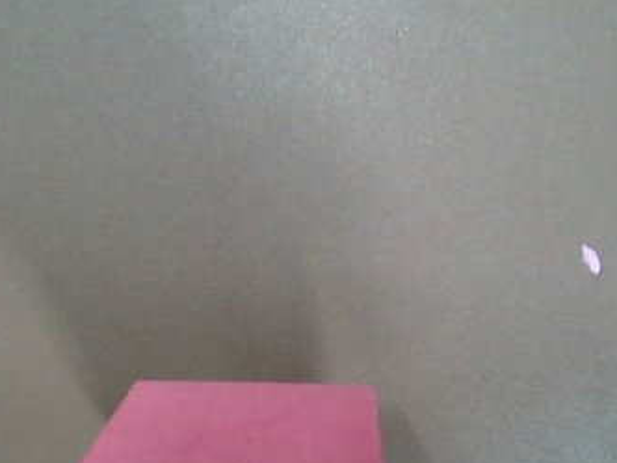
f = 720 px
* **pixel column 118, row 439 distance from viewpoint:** 14.6 cm
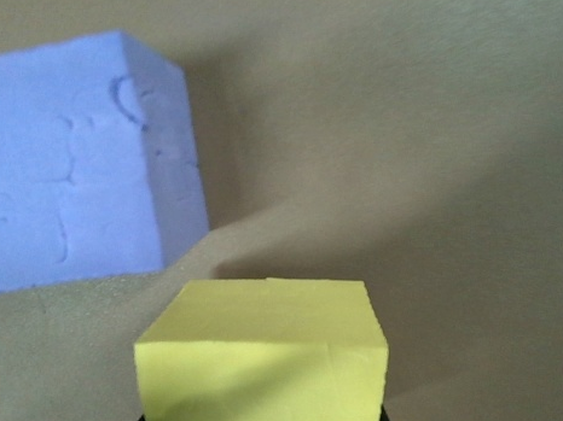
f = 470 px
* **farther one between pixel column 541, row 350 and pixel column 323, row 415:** pixel column 541, row 350
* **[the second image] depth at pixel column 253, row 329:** 12.2 cm
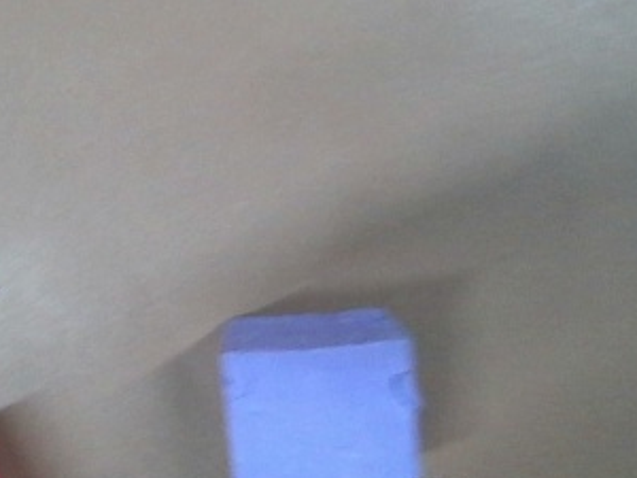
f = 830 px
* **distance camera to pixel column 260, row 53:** 31.5 cm
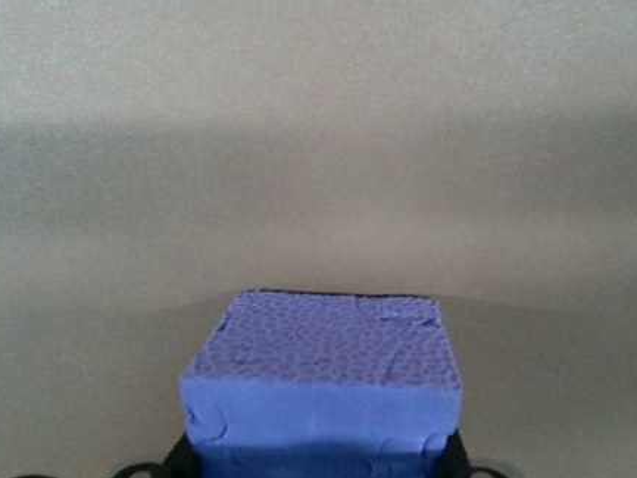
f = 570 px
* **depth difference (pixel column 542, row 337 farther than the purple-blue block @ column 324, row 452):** 5.0 cm
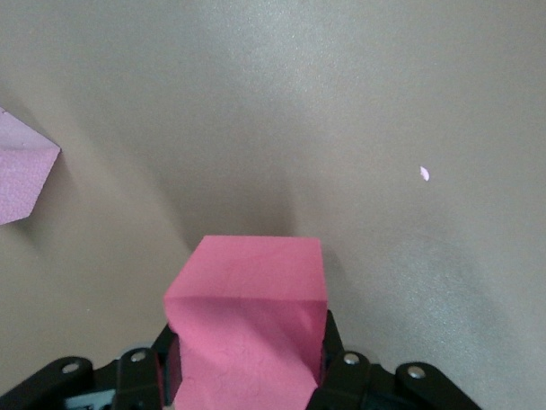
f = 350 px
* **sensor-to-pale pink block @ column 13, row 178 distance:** 21.3 cm
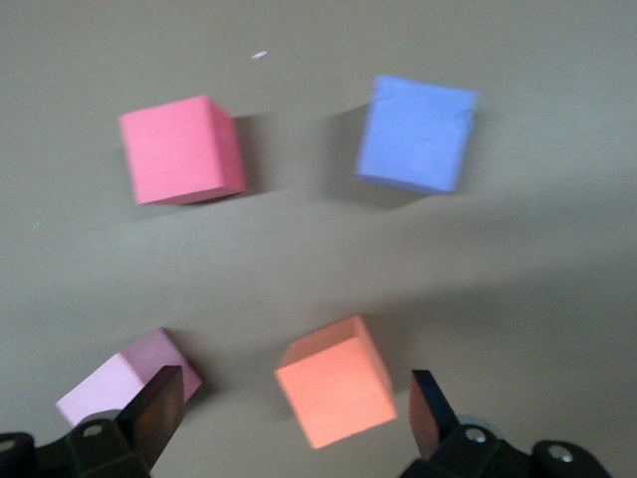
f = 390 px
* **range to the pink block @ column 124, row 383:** 26.5 cm
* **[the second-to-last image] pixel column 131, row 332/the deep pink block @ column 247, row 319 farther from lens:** pixel column 131, row 332
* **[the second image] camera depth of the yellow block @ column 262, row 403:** 11.4 cm
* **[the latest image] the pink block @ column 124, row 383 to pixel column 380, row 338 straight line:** 19.0 cm
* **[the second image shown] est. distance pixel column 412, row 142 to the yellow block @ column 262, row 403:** 11.1 cm
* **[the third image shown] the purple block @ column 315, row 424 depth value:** 26.8 cm
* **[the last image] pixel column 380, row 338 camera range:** 30.8 cm
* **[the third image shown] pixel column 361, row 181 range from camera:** 32.2 cm
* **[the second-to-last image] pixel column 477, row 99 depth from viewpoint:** 19.1 cm
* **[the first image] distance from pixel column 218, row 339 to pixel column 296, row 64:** 8.5 cm
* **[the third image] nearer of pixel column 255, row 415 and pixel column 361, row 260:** pixel column 255, row 415
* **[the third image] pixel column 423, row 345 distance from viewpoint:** 32.9 cm
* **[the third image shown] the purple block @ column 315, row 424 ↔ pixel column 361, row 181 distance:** 9.9 cm
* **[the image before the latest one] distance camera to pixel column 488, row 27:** 18.4 cm
